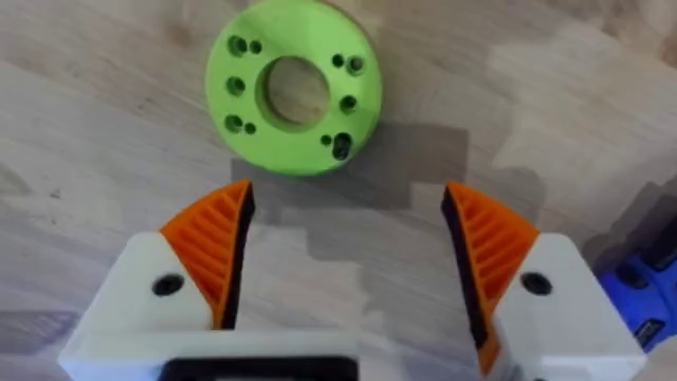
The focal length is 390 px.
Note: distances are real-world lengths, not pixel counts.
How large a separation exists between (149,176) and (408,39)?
0.566ft

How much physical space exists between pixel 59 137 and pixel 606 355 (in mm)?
280

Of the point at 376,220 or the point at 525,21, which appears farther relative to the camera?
the point at 376,220

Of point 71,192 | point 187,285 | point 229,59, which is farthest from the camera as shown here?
point 71,192

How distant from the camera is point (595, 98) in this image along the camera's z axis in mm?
208

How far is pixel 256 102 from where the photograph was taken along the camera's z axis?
0.651 ft

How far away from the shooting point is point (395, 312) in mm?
268

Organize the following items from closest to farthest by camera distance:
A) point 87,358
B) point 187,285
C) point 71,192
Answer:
point 87,358 < point 187,285 < point 71,192

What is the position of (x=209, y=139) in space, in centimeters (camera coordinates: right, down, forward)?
(-7.8, -2.7, 22.7)

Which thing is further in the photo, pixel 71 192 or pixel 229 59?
pixel 71 192

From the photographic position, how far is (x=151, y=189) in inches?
9.50

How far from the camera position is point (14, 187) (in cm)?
24.5

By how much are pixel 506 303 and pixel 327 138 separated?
0.418 ft

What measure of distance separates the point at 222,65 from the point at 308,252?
0.126 m

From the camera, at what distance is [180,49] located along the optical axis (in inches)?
8.22

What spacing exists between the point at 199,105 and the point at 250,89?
4.3 cm

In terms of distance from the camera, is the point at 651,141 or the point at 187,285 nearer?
the point at 187,285

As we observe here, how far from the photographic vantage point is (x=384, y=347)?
27.9 centimetres

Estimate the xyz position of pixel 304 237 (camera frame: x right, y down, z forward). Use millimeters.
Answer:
(-25, 34, 249)

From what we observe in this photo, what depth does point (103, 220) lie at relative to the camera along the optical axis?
0.251m

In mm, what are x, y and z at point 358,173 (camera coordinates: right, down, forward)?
(9, -7, 231)

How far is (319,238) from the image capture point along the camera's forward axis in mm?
249
